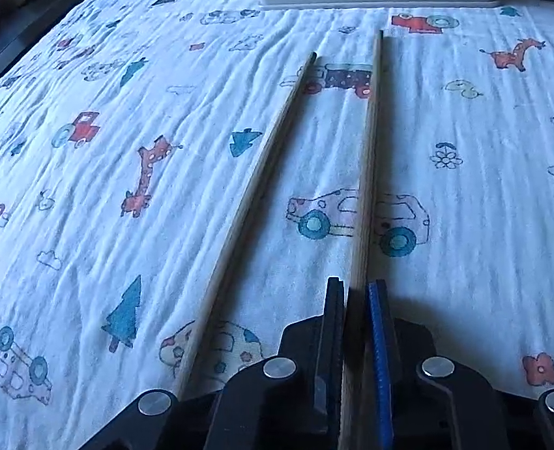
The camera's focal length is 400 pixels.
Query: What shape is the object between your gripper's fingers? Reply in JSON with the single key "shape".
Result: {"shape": "long thin rod"}
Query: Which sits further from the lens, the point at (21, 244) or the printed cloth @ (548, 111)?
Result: The point at (21, 244)
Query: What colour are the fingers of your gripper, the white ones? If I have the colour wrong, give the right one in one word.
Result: Black
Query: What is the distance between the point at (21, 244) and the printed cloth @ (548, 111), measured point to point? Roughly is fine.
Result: About 29 centimetres
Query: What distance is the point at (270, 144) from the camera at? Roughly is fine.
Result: About 18 centimetres
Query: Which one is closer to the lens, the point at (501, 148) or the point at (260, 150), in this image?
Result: The point at (501, 148)
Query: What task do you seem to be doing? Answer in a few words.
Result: Handling thin wooden sticks
